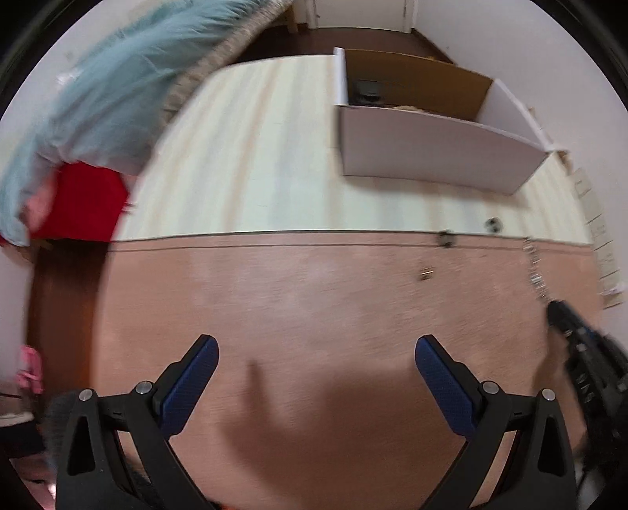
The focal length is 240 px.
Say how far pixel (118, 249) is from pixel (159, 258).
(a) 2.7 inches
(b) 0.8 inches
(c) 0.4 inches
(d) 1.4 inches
(a)
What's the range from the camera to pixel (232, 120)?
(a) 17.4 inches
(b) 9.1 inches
(b)
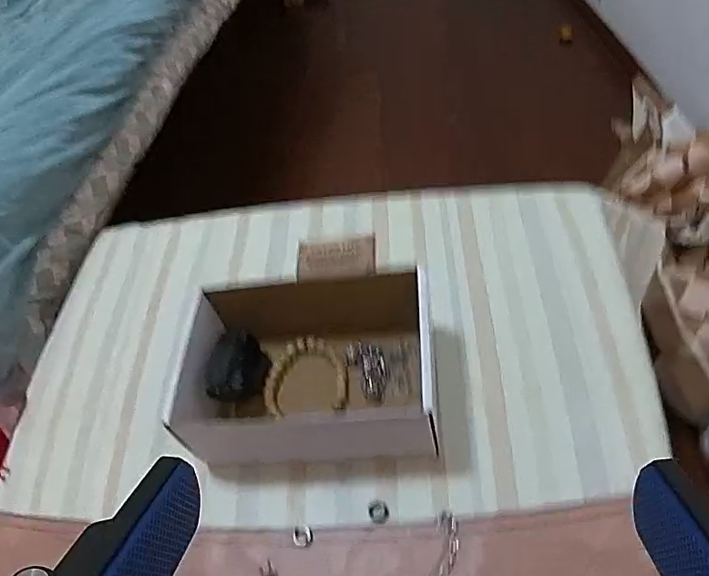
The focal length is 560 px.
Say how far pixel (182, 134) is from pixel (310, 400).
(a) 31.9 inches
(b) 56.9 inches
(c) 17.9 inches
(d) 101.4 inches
(b)
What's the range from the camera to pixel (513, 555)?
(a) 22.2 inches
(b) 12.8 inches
(b)
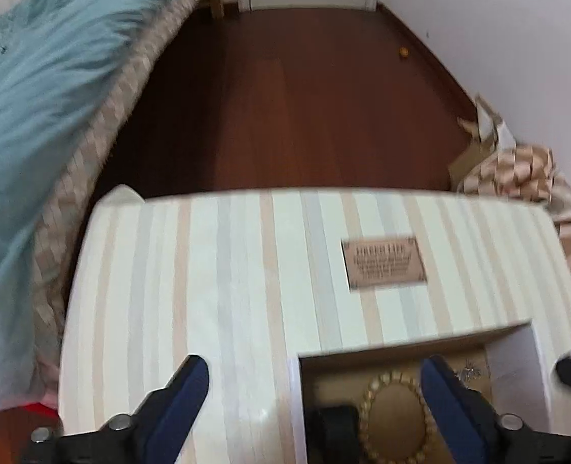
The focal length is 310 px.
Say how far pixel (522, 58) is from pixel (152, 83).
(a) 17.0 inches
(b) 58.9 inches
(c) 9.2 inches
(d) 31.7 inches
(b)
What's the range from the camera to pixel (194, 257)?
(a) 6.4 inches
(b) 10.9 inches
(b)
